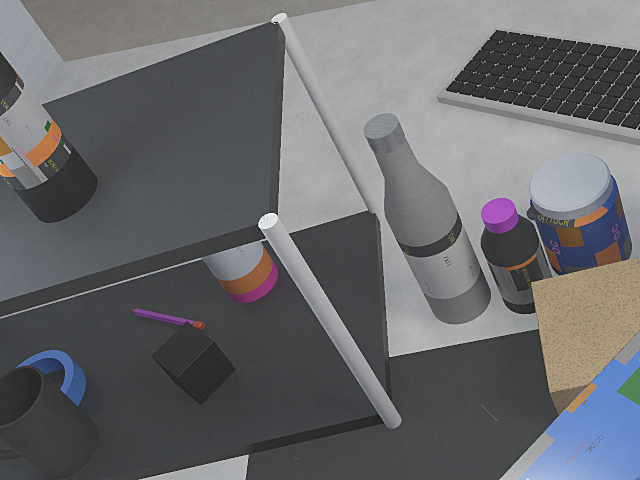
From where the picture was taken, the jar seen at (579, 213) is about 80 cm away.
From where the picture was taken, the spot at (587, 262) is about 84 cm away.
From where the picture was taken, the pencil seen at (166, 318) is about 103 cm away.
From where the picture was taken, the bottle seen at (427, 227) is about 81 cm away.
